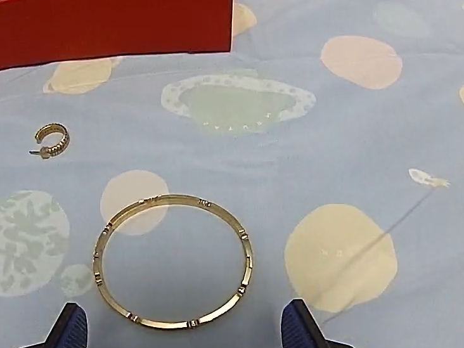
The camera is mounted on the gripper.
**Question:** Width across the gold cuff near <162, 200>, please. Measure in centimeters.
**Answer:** Probably around 6.2 cm.

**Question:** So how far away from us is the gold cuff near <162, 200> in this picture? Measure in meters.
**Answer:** 0.162 m from the camera.

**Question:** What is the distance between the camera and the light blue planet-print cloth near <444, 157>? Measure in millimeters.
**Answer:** Roughly 158 mm from the viewpoint.

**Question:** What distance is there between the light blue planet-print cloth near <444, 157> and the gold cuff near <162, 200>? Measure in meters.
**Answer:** Straight line: 0.135 m.

